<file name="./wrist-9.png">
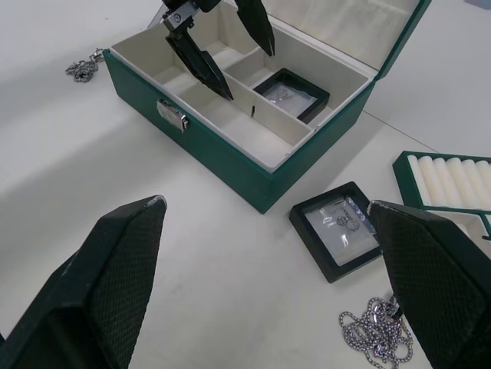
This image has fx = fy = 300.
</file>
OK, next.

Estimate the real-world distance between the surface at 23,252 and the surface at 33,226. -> 2.3 centimeters
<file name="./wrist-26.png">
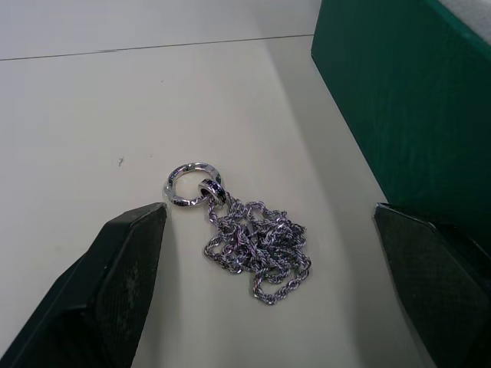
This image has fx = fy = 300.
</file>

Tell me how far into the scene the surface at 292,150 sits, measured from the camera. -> 12.1 centimeters
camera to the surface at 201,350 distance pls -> 7.9 centimeters
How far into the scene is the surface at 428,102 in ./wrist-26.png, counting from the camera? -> 8.1 centimeters
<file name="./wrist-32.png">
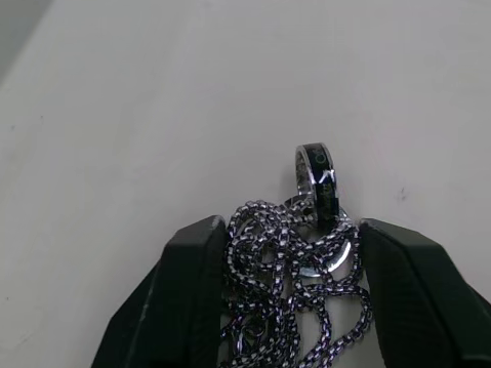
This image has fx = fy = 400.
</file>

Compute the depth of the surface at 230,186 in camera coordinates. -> 12.1 centimeters
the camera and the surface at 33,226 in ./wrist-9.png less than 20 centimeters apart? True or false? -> False
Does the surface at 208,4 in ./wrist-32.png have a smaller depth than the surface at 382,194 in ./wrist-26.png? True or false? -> False
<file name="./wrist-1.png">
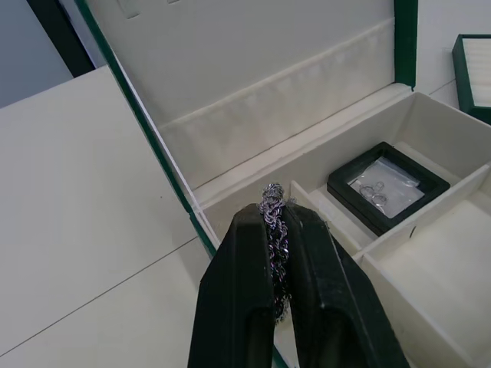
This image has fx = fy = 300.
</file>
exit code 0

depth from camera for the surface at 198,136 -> 20.9 centimeters
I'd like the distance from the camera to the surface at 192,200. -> 21.6 centimeters
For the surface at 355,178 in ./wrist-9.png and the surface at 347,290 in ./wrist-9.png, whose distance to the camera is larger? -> The surface at 355,178 in ./wrist-9.png
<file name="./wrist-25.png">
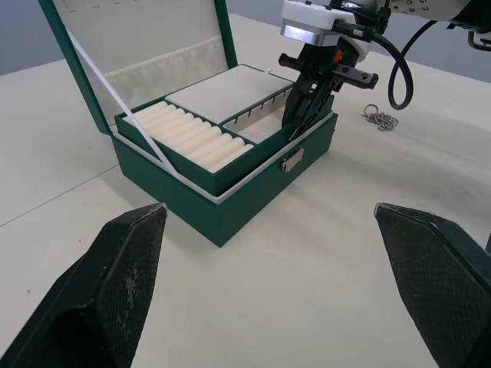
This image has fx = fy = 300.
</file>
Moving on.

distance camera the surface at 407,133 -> 44.7 centimeters
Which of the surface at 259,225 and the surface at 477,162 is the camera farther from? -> The surface at 477,162
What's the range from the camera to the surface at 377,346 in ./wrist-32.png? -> 10.1 centimeters
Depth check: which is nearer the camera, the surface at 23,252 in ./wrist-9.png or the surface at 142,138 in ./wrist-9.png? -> The surface at 23,252 in ./wrist-9.png
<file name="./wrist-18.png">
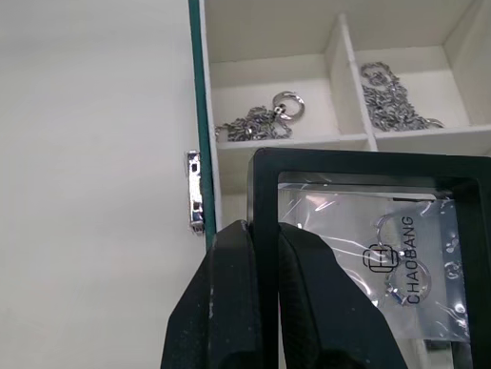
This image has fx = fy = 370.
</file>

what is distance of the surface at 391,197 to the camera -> 11.1 centimeters
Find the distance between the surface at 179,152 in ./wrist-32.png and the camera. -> 12.5 centimeters
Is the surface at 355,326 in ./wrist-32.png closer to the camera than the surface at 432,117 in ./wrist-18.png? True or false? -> True
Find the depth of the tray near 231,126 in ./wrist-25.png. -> 33.5 centimeters
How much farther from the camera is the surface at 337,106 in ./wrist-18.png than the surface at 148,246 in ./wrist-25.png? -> 14.0 centimeters
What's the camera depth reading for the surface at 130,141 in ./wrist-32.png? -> 12.8 centimeters
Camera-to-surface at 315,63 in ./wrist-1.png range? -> 22.6 centimeters
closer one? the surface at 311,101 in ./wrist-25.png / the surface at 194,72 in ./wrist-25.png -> The surface at 311,101 in ./wrist-25.png
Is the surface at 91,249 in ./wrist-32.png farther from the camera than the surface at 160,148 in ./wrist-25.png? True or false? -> False
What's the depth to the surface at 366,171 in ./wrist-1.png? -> 26.6 centimeters
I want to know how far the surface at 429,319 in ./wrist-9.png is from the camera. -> 7.2 centimeters
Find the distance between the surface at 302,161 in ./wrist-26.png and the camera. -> 11.7 centimeters
